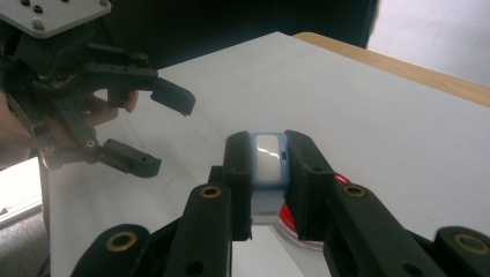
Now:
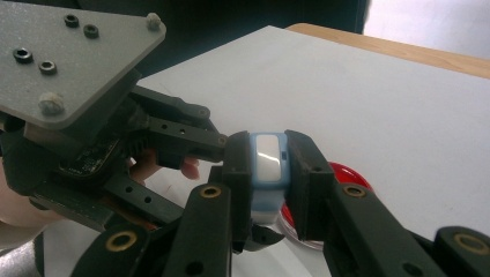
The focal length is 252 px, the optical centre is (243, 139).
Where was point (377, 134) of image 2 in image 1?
[371, 146]
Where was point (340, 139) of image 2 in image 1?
[336, 147]
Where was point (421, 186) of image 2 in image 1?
[407, 198]
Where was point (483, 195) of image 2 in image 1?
[462, 211]
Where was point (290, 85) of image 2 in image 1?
[293, 92]
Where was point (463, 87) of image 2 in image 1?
[456, 109]
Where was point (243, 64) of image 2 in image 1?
[249, 67]
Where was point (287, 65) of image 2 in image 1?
[291, 72]
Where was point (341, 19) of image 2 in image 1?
[347, 30]
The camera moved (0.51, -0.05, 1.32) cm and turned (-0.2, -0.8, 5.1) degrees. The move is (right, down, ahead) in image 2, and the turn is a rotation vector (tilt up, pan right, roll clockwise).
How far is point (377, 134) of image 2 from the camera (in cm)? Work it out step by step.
Same point in image 1: (371, 146)
Lens distortion: small
Without the rotation = (371, 146) rotated by (0.2, 0.8, -5.1) degrees = (376, 134)
Parallax in x = 376 - 377 = -1 px, too small to triangulate
Estimated depth: about 26.7 cm
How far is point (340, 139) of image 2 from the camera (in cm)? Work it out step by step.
Same point in image 1: (336, 147)
Lens distortion: small
Without the rotation = (336, 147) rotated by (0.2, 0.8, -5.1) degrees = (340, 138)
Parallax in y = 138 - 139 = -1 px, too small to triangulate
Estimated depth: about 27.1 cm
